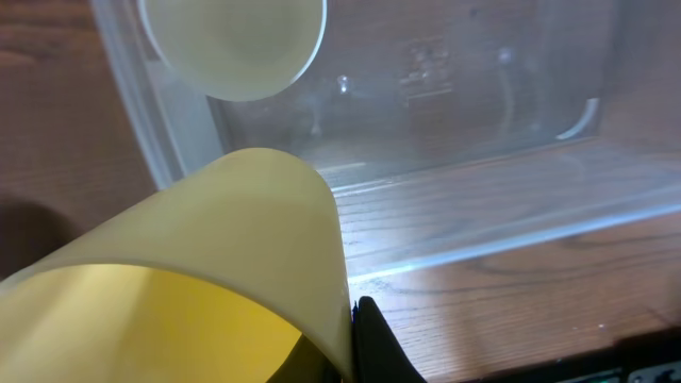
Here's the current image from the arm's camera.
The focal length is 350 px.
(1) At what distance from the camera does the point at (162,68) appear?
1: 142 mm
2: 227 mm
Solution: 2
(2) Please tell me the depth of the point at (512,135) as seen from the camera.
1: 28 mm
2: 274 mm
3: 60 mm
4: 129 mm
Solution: 2
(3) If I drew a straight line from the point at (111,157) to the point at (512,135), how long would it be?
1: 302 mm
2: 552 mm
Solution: 1
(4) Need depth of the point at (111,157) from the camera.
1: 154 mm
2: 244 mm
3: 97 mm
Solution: 2
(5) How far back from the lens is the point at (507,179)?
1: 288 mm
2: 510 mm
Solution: 1
